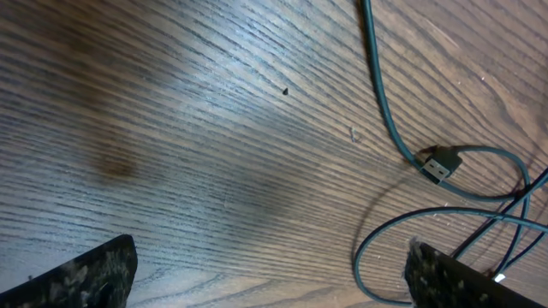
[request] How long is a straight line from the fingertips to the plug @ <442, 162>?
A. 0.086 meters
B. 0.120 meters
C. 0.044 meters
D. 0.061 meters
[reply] B
